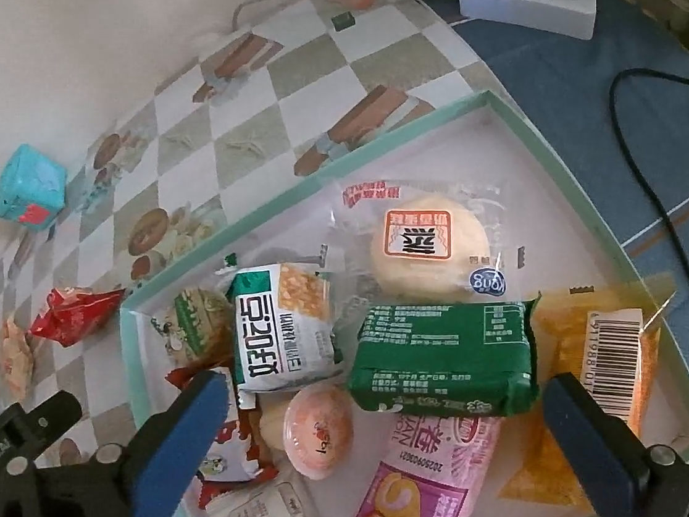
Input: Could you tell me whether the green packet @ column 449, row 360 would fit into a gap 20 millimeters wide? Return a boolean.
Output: false
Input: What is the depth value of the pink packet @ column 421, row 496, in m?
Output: 0.137 meters or so.
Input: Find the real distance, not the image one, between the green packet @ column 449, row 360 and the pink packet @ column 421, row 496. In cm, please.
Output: Approximately 6.1 centimeters.
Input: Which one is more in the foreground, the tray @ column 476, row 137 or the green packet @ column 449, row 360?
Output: Should be the green packet.
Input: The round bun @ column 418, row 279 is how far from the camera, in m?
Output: About 0.165 meters from the camera.
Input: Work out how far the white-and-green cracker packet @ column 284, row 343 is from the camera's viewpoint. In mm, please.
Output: 179 millimeters from the camera.
